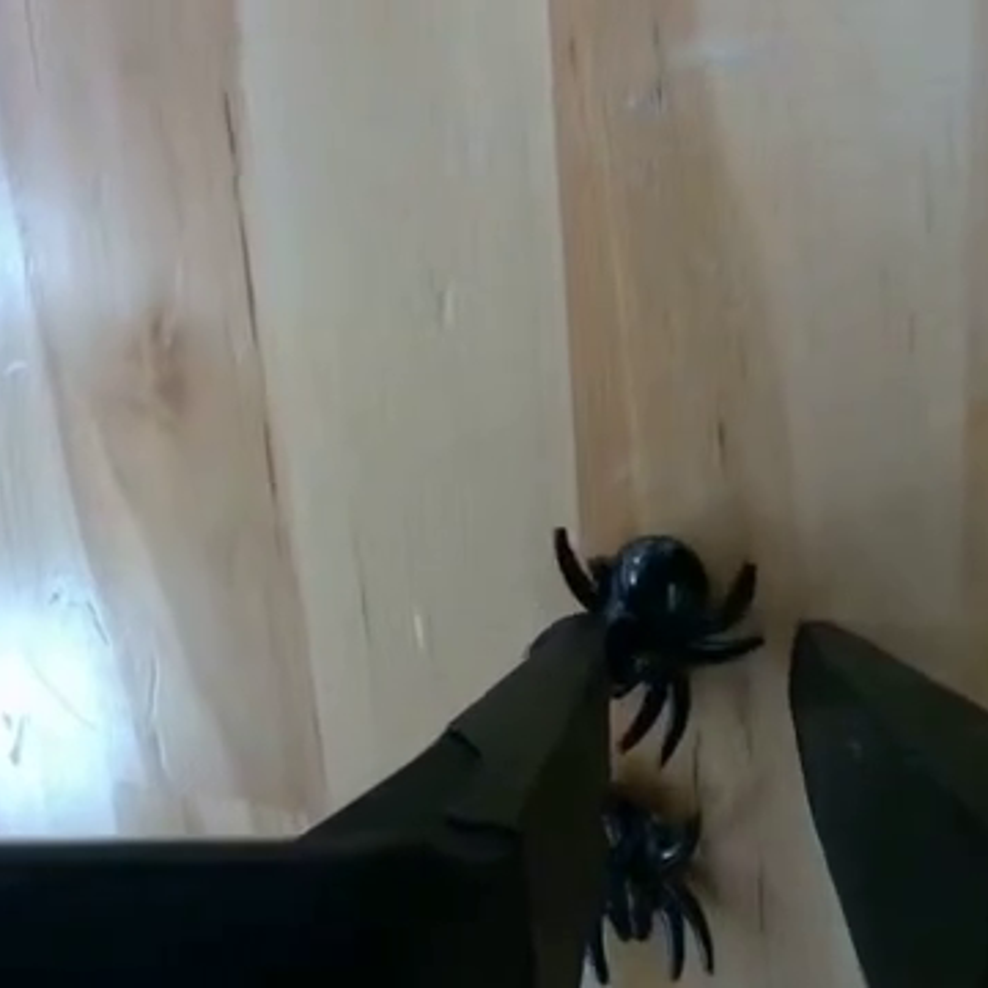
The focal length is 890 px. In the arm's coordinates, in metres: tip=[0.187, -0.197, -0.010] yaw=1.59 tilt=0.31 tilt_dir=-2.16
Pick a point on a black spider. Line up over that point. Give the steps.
Black spider: pixel (651, 596)
Spot straight below the gripper: (707, 657)
Error right in the picture ~ -0.007 m
Error up in the picture ~ 0.008 m
Picture right, in the arm's axes = (cos(yaw), sin(yaw)) = (cos(1.59), sin(1.59)) = (-0.019, 1.000)
Picture up, in the arm's axes = (-sin(yaw), cos(yaw)) = (-1.000, -0.019)
Move = error right * picture right + error up * picture up = -0.007 * (-0.019, 1.000) + 0.008 * (-1.000, -0.019) = (-0.008, -0.007) m
New position = tip + move = (0.187, -0.197) + (-0.008, -0.007) = (0.179, -0.204) m
Distance to move = sqrt((-0.008)**2 + (-0.007)**2) = 0.011 m
Lined up before moving (within 0.02 m)? 0.011 < 0.02, so yes
